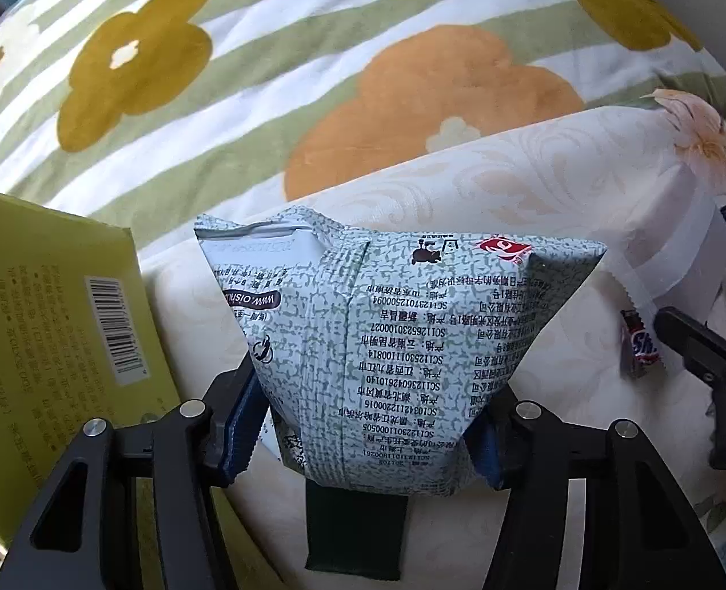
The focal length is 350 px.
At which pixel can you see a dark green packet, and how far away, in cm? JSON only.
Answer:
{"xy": [353, 530], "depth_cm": 14.2}

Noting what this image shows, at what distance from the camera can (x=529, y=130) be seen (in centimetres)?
16.0

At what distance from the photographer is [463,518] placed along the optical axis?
14.6 cm

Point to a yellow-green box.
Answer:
(35, 325)

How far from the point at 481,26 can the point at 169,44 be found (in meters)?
0.38

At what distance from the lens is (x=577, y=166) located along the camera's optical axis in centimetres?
14.2

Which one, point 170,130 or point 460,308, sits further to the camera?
point 170,130

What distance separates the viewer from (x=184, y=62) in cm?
31.5

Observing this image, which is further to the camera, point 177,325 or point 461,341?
point 177,325

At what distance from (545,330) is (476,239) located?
0.10 meters

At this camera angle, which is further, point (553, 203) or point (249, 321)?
point (553, 203)

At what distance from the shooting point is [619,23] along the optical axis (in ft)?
0.82

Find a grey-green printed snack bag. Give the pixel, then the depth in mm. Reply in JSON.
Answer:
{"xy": [390, 337], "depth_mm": 72}

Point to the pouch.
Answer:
(675, 251)

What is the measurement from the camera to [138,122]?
0.31 meters

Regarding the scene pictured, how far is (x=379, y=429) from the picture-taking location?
7.7 cm

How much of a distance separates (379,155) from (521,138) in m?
0.14

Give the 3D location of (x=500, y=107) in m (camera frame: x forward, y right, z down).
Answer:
(0.265, 0.125, -0.165)

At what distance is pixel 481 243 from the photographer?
0.08 meters

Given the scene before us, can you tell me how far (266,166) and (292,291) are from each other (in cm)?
26.2

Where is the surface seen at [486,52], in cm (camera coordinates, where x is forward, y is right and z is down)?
(26.5, 12.2, -23.1)
